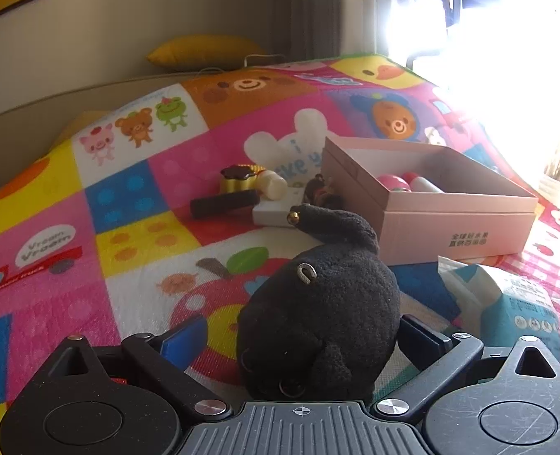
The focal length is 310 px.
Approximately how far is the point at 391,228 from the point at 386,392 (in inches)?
5.09

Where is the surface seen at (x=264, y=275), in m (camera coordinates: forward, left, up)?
(0.242, 0.013, -0.038)

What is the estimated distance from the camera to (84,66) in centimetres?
94.7

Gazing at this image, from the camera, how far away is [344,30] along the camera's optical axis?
0.657m

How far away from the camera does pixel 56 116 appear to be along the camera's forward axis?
849 mm

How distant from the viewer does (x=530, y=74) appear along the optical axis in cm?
141.5

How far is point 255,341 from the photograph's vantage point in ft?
0.361

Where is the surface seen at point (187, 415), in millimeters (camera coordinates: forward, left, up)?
(58, 22, -42)

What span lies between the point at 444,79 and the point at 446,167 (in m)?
2.670

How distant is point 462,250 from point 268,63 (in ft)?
2.580

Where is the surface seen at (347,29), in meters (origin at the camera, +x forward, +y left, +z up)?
(0.656, -0.162, 0.506)

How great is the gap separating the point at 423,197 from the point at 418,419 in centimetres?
20.0

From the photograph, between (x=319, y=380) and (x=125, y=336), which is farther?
(x=125, y=336)

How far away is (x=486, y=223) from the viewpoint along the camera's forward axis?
0.242 metres

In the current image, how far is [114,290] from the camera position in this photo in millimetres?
220

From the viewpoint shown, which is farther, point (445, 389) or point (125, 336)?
point (125, 336)

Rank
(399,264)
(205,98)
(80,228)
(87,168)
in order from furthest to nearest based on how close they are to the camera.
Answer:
(205,98), (87,168), (80,228), (399,264)

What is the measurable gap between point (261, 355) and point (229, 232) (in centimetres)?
20.9

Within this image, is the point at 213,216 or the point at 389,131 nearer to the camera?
the point at 213,216

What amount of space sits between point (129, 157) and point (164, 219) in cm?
12.6

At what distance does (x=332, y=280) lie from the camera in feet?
0.386

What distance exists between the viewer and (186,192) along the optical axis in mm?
382

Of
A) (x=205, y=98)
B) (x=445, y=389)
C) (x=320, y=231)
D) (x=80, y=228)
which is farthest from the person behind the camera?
(x=205, y=98)
